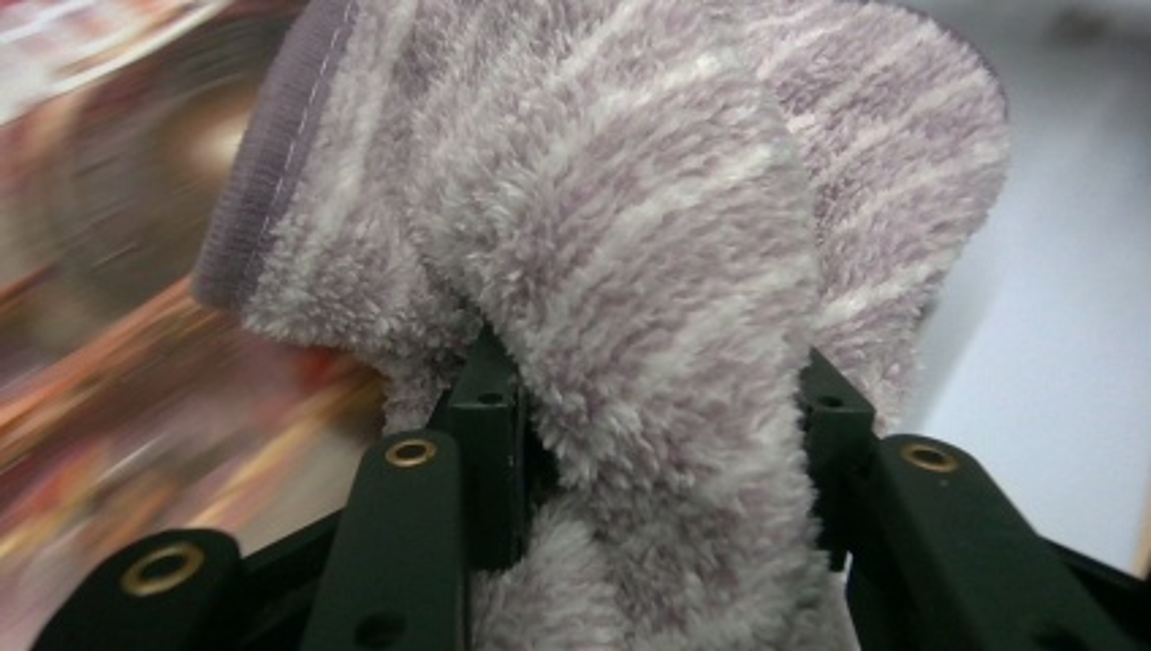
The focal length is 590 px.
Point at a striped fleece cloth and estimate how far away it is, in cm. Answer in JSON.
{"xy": [639, 245], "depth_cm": 6.9}
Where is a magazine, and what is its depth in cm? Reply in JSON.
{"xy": [96, 337], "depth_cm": 12.1}
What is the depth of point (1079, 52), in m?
0.208
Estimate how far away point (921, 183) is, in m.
0.092
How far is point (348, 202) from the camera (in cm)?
8.7
